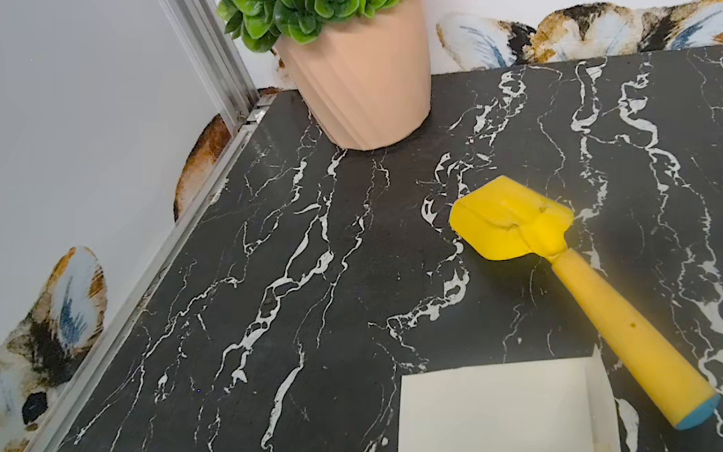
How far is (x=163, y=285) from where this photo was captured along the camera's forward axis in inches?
15.88

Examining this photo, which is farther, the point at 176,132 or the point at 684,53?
the point at 176,132

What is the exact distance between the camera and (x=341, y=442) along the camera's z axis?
26.4 cm

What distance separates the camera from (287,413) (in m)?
0.29

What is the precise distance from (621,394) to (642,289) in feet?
0.22

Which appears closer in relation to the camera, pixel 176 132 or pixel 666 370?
pixel 666 370

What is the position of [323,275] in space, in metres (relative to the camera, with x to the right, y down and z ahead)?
(-0.026, 0.034, 0.355)

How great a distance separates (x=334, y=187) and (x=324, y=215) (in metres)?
0.03

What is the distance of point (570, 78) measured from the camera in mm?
427

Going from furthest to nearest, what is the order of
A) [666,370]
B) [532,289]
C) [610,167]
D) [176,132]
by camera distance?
[176,132], [610,167], [532,289], [666,370]

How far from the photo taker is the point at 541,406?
23.7cm

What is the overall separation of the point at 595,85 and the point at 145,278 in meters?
0.42

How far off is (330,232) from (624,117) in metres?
0.26

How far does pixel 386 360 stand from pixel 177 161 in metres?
0.35

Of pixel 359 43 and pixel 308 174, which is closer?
pixel 359 43

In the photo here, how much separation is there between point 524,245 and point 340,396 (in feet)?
0.46

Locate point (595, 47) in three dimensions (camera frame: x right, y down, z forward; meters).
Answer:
(0.235, -0.167, 0.448)

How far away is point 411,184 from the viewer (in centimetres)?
39.3

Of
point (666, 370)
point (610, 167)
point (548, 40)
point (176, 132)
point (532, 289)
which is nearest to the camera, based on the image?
point (666, 370)

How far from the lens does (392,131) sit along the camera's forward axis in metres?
0.42

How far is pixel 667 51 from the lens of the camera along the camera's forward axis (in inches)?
16.02

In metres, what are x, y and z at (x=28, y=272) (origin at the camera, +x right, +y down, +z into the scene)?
(-0.259, 0.036, 0.407)

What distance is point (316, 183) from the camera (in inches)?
16.96
